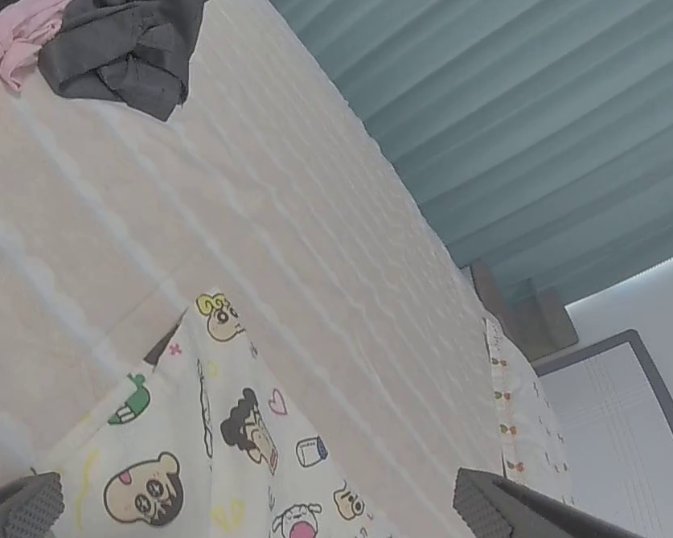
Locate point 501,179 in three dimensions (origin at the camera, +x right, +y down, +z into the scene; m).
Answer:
(0.602, -0.318, 1.476)

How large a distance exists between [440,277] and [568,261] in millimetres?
882

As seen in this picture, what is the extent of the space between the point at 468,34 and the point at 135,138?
4.156ft

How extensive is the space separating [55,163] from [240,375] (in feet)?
0.668

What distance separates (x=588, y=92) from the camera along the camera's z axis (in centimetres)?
126.5

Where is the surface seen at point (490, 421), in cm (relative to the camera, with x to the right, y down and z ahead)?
(34.3, 32.6, 86.7)

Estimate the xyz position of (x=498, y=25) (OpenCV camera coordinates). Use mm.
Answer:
(541, -767, 1206)

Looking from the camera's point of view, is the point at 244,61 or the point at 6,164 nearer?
the point at 6,164

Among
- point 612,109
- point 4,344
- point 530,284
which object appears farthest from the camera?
point 530,284

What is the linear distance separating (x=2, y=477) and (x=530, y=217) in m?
1.682

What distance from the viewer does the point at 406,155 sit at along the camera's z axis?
1.479 metres

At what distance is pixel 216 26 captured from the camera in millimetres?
601

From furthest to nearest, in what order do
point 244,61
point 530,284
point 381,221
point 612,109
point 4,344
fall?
point 530,284 > point 612,109 > point 381,221 > point 244,61 > point 4,344

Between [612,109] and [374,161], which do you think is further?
[612,109]

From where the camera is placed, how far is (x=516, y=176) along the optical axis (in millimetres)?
1460

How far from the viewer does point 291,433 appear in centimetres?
32.1

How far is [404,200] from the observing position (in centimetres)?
109.0

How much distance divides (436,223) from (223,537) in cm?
149.8

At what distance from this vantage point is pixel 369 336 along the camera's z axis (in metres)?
0.543

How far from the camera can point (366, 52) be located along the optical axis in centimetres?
131.2

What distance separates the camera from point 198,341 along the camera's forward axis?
28.0cm

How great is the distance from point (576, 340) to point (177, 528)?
1.603 m
